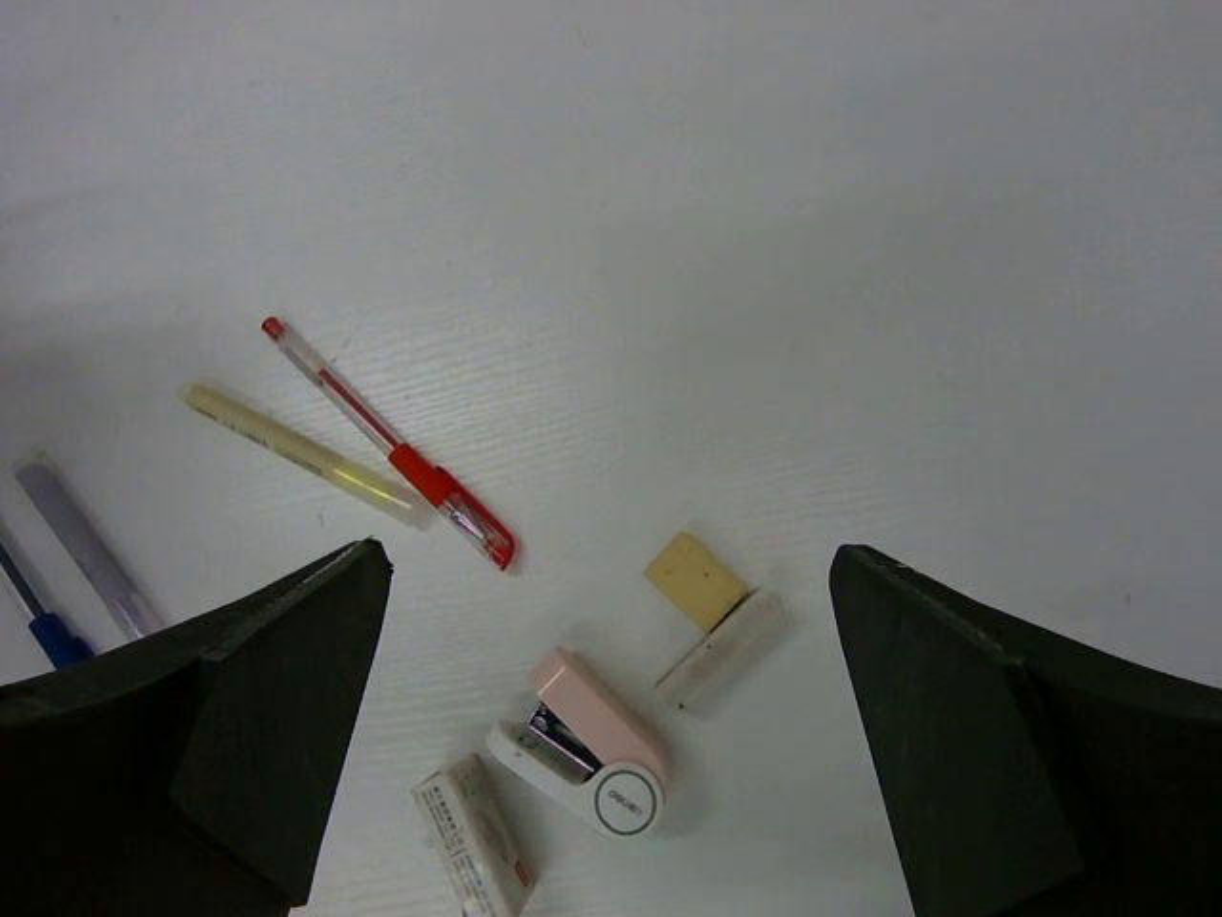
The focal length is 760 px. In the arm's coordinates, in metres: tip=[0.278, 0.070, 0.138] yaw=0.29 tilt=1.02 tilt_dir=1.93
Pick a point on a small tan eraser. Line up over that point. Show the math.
Small tan eraser: at (684, 572)
Where the gripper would land: (652, 566)
Gap right in the image ≈ 0.012 m
Gap up in the image ≈ -0.002 m
Image right, in the arm's axes = (cos(yaw), sin(yaw)) = (cos(0.29), sin(0.29)) = (0.958, 0.286)
Image up, in the arm's axes = (-sin(yaw), cos(yaw)) = (-0.286, 0.958)
Move = gap right * image right + gap up * image up = 0.012 * (0.958, 0.286) + (-0.002) * (-0.286, 0.958) = (0.012, 0.002) m
Goal = tip + move = (0.278, 0.070) + (0.012, 0.002) = (0.290, 0.072) m
Distance to move = sqrt(0.012^2 + 0.002^2) = 0.012 m
Lined up before the move (within 0.02 m)? 0.012 < 0.02, so yes
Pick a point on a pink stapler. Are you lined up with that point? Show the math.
Pink stapler: at (583, 749)
Where the gripper would land: (652, 566)
Gap right in the image ≈ -0.024 m
Gap up in the image ≈ -0.063 m
Image right, in the arm's axes = (cos(yaw), sin(yaw)) = (cos(0.29), sin(0.29)) = (0.958, 0.286)
Image up, in the arm's axes = (-sin(yaw), cos(yaw)) = (-0.286, 0.958)
Move = gap right * image right + gap up * image up = -0.024 * (0.958, 0.286) + (-0.063) * (-0.286, 0.958) = (-0.005, -0.067) m
Goal = tip + move = (0.278, 0.070) + (-0.005, -0.067) = (0.273, 0.003) m
Distance to move = sqrt((-0.005)^2 + (-0.067)^2) = 0.067 m
Lined up (within 0.02 m)? 0.067 >= 0.02, so no
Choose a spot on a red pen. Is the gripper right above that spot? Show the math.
Red pen: at (430, 478)
Where the gripper would land: (652, 566)
Gap right in the image ≈ -0.086 m
Gap up in the image ≈ 0.034 m
Image right, in the arm's axes = (cos(yaw), sin(yaw)) = (cos(0.29), sin(0.29)) = (0.958, 0.286)
Image up, in the arm's axes = (-sin(yaw), cos(yaw)) = (-0.286, 0.958)
Move = gap right * image right + gap up * image up = -0.086 * (0.958, 0.286) + 0.034 * (-0.286, 0.958) = (-0.092, 0.008) m
Goal = tip + move = (0.278, 0.070) + (-0.092, 0.008) = (0.186, 0.078) m
Distance to move = sqrt((-0.092)^2 + 0.008^2) = 0.092 m
Lined up (within 0.02 m)? 0.092 >= 0.02, so no
